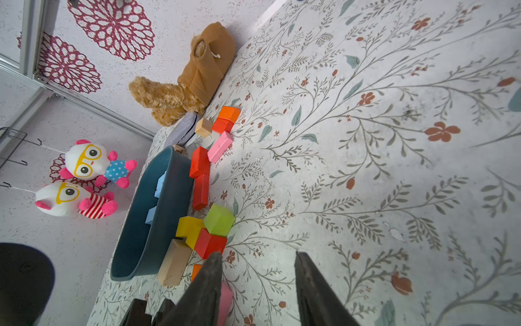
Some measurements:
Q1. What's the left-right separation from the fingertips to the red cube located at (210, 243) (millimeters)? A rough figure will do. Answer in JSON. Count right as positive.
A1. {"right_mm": -68}

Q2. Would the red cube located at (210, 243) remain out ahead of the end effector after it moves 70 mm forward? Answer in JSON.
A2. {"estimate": true}

